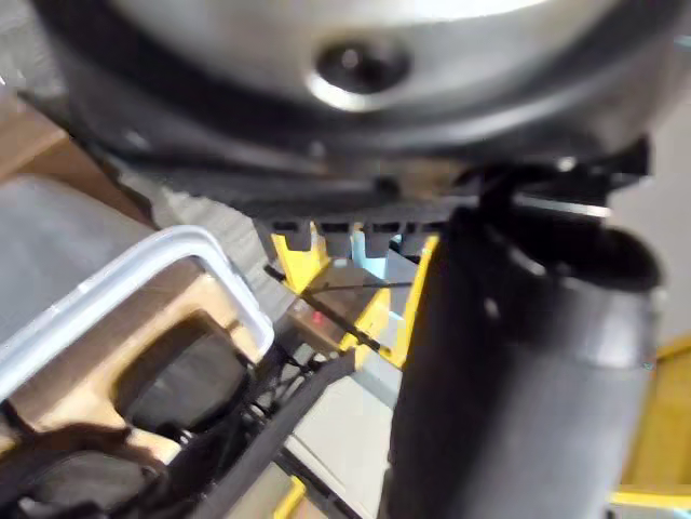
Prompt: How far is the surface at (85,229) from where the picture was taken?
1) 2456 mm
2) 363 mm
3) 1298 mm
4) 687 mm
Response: 2

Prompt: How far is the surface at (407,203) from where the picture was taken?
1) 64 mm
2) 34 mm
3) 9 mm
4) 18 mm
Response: 1

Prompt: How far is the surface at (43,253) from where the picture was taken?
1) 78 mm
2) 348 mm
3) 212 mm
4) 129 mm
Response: 2

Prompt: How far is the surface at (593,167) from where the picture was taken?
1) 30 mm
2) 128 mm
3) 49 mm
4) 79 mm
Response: 3

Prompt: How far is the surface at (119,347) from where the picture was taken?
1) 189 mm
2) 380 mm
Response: 2

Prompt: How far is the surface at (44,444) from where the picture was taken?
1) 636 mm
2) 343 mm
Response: 2

